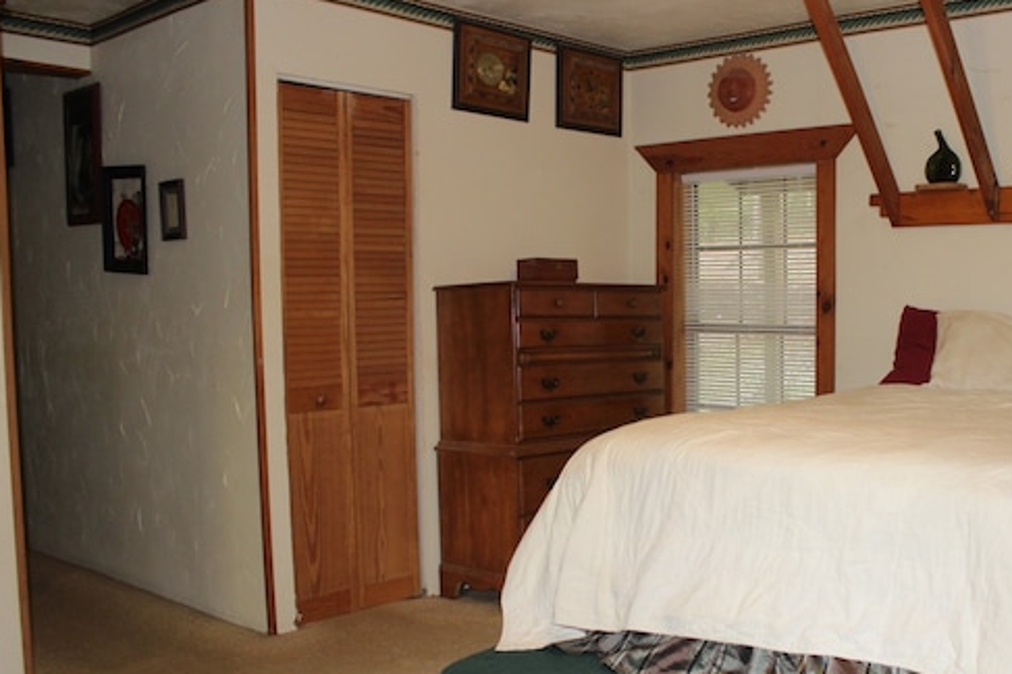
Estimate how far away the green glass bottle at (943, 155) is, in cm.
411.7
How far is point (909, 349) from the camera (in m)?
4.023
